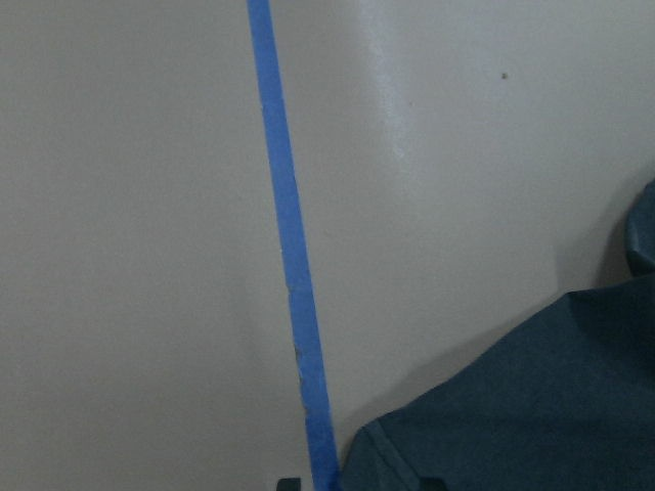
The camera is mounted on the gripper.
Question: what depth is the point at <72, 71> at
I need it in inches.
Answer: 7.5

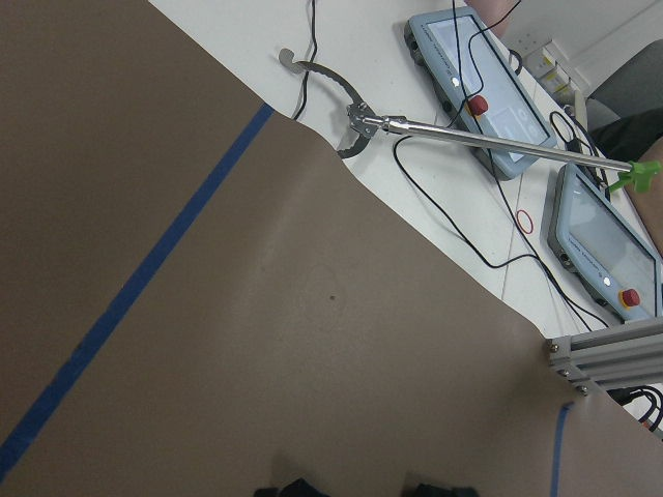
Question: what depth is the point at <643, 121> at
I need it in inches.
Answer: 53.4

